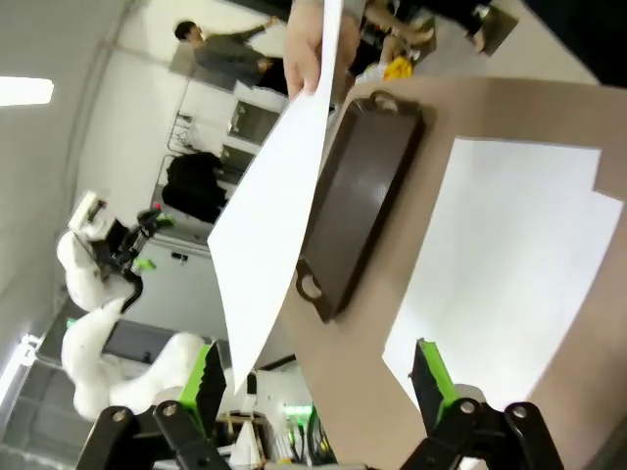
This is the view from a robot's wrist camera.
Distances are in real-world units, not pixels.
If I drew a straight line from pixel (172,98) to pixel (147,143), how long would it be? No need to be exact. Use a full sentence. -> A straight line from pixel (172,98) to pixel (147,143) would be 0.62 m long.
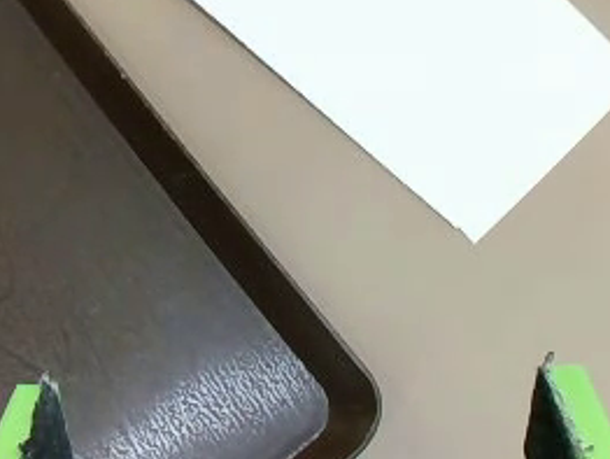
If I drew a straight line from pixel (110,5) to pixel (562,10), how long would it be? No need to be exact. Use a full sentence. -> A straight line from pixel (110,5) to pixel (562,10) would be 0.34 m long.
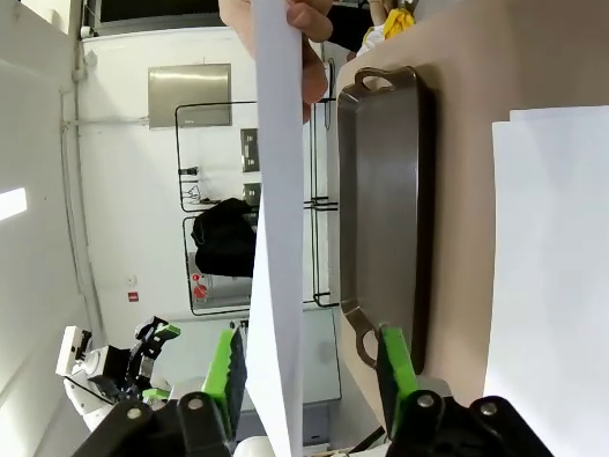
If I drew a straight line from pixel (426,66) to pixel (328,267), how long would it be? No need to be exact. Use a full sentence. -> A straight line from pixel (426,66) to pixel (328,267) would be 4.24 m long.
